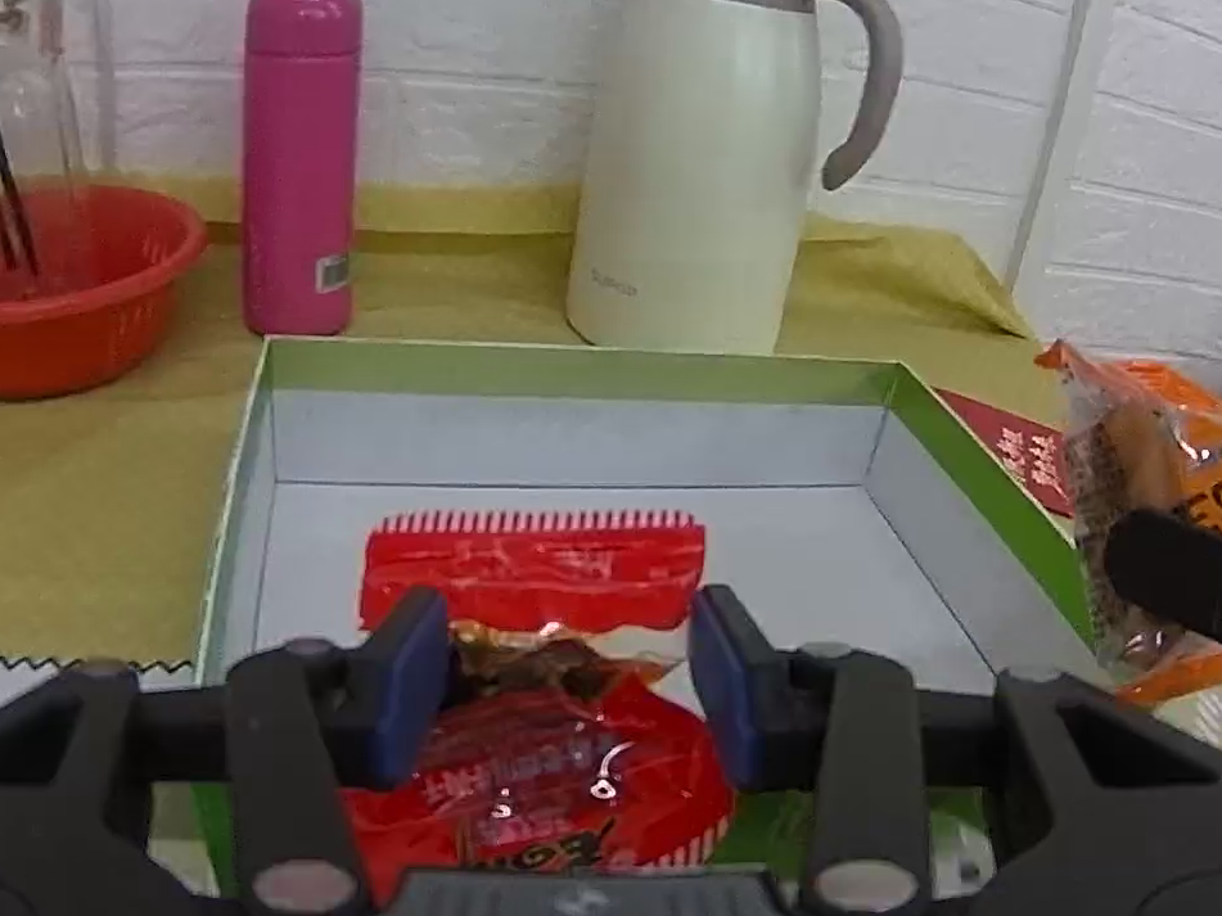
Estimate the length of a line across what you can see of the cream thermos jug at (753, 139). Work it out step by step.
Actual size ~ 15.4 cm
Edges: (594, 113), (868, 158)
Size in the image = sqrt((868 - 594)**2 + (158 - 113)**2) = 278 px
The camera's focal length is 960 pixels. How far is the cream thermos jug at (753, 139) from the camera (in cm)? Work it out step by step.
Distance from the camera = focal length * actual size / size in the image = 960 * 15.4 / 278 = 53.2 cm
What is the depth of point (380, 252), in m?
0.595
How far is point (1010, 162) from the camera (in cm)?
68.9
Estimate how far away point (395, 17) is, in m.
0.539
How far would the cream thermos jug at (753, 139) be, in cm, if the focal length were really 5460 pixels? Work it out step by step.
Distance from the camera = focal length * actual size / size in the image = 5460 * 15.4 / 278 = 302.5 cm
